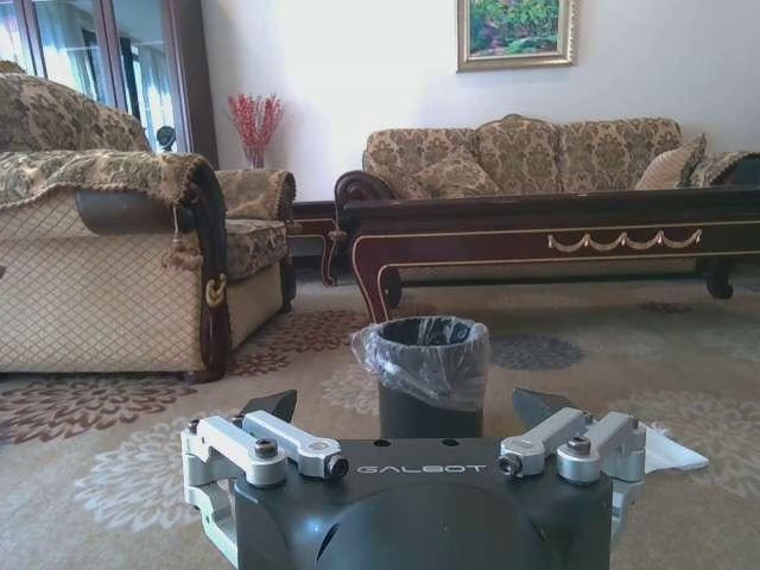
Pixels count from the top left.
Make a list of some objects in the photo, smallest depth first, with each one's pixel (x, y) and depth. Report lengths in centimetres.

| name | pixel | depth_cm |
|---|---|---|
| black trash can | [430, 372] | 84.8 |
| white paper tissue | [662, 453] | 90.7 |
| brown floral sofa | [116, 254] | 129.5 |
| dark wooden coffee table | [720, 226] | 139.7 |
| patterned cushion | [36, 113] | 150.2 |
| patterned cushion | [253, 246] | 160.4 |
| patterned cushion | [671, 169] | 265.4 |
| wooden side table | [316, 219] | 274.0 |
| patterned cushion | [458, 175] | 293.4 |
| patterned cushion | [601, 156] | 302.4 |
| patterned cushion | [519, 153] | 308.7 |
| brown floral sofa | [512, 154] | 309.2 |
| wooden glass cabinet | [146, 59] | 309.2 |
| patterned cushion | [394, 156] | 312.9 |
| framed painting | [492, 33] | 323.4 |

